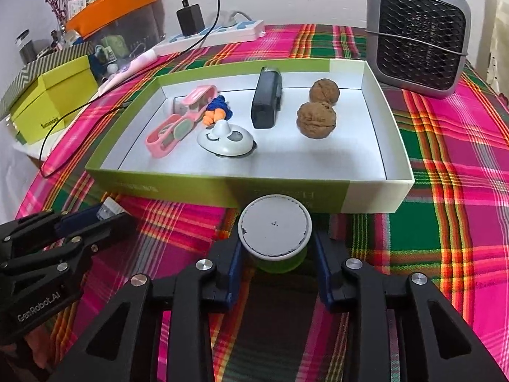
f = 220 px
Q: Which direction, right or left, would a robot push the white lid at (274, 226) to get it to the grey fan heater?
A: right
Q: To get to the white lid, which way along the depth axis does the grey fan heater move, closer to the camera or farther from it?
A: closer
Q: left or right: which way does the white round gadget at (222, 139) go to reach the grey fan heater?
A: right
